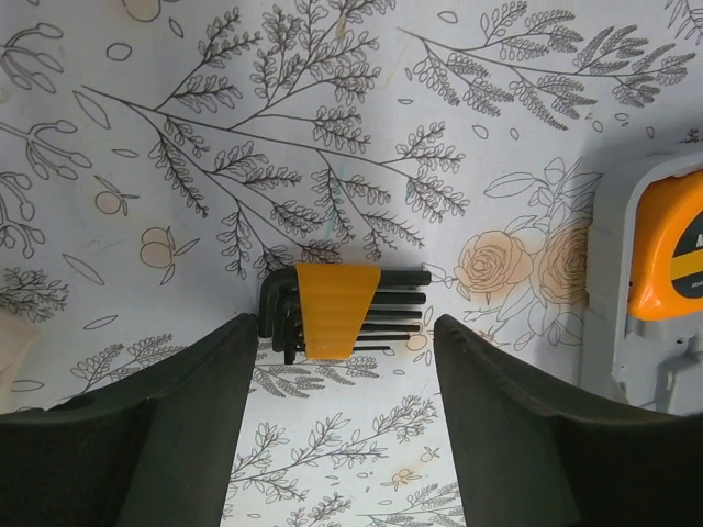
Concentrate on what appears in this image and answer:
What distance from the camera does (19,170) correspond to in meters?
0.116

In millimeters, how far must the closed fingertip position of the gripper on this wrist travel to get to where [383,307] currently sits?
18

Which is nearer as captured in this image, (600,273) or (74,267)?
(74,267)

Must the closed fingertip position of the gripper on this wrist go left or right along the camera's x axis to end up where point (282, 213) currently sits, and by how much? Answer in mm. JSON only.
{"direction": "left", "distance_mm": 19}

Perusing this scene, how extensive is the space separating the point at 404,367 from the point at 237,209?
0.300 ft

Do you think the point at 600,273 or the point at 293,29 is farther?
the point at 600,273

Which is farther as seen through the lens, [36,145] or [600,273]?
[600,273]

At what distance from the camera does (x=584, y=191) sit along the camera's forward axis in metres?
0.164

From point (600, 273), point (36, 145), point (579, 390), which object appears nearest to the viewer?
point (579, 390)

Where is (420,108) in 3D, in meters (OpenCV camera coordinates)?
(0.021, -0.052, 0.137)

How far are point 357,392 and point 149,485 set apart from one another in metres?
0.109

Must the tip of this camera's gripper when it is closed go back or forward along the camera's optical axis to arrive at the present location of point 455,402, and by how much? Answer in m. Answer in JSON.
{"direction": "back", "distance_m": 0.030}

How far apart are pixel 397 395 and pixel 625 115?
0.139 metres

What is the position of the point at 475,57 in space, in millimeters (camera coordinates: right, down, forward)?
(39, -68, 135)

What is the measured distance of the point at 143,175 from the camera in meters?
0.124

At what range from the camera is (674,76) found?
0.155 meters

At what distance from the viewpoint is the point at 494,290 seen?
0.561 feet

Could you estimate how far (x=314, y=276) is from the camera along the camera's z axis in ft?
0.470

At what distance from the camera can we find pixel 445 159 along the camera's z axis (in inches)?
5.73

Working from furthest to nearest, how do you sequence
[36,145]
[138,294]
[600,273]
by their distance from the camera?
[600,273] > [138,294] > [36,145]

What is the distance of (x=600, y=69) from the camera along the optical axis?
14.7 cm

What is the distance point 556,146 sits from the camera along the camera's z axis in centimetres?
15.4

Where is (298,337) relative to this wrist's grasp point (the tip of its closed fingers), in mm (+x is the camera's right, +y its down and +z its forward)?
(-16, 6, 4)

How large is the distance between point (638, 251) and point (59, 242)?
19.2 centimetres

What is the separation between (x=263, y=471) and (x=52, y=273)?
110 mm

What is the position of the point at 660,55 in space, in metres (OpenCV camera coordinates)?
(0.110, -0.076, 0.151)

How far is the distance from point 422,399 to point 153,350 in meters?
0.109
